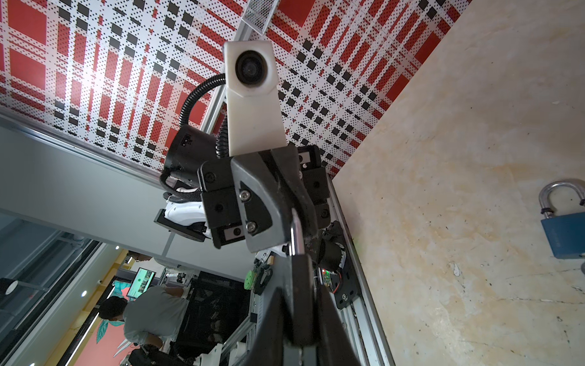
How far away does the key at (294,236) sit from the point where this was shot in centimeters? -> 9.3 cm
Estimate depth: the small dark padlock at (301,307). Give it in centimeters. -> 7.9 cm
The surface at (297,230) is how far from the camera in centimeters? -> 9.4 cm
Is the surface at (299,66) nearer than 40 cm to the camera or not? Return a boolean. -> False
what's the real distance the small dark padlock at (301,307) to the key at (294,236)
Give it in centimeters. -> 2.5 cm
